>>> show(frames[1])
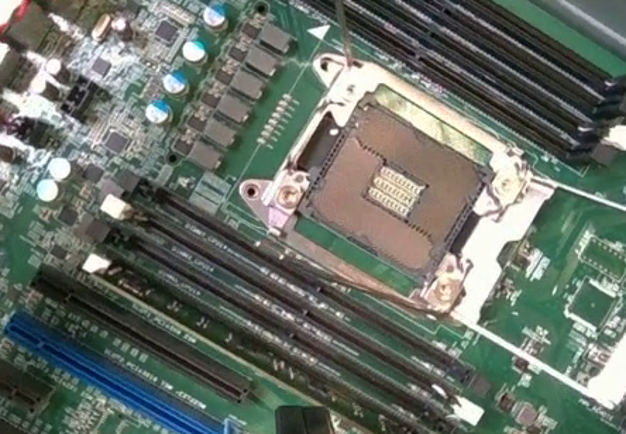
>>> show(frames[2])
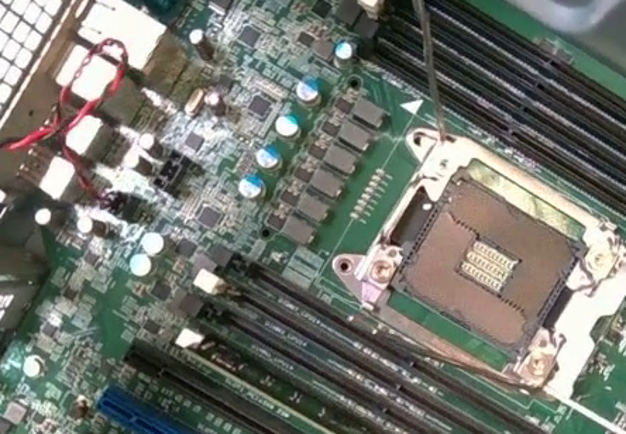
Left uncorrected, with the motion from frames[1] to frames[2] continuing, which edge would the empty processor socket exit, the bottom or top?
Bottom

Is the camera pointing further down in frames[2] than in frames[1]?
No

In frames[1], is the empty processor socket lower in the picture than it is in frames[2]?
No

